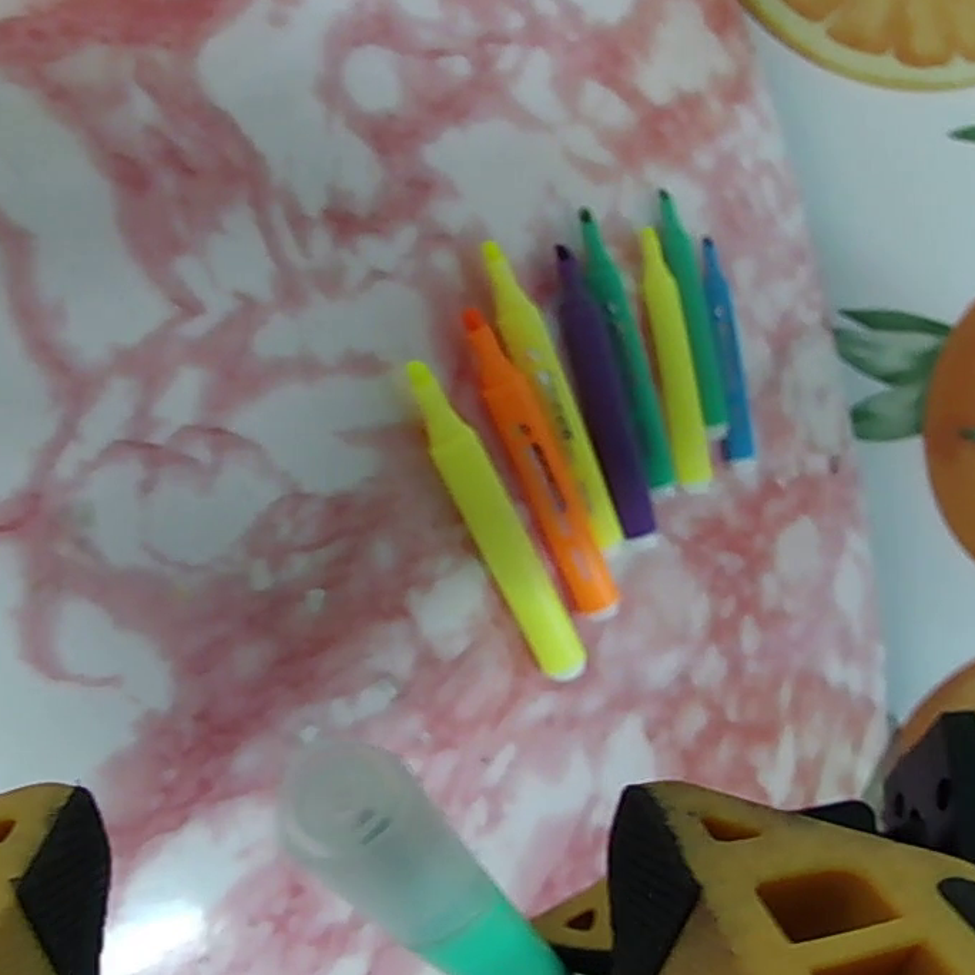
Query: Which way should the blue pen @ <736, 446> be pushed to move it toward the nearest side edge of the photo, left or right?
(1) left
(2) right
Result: 2
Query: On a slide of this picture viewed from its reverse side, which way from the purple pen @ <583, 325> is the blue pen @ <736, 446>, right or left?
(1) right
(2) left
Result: 2
